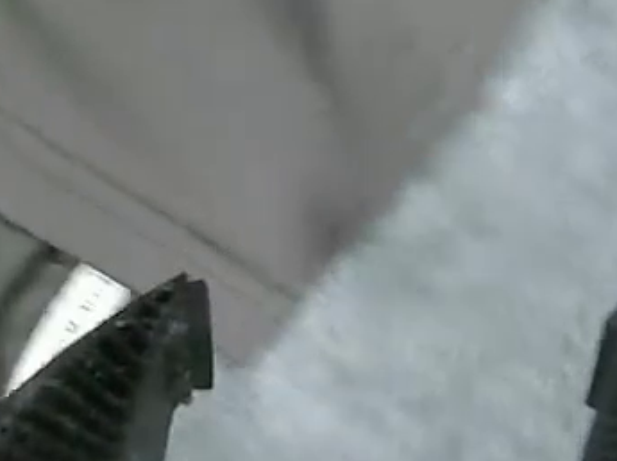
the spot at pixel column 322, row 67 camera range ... 0.175 m
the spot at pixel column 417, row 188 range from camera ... 0.187 m
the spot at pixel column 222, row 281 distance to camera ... 0.183 m
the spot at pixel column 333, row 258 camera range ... 0.187 m
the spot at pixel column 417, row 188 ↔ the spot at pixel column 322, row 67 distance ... 0.036 m
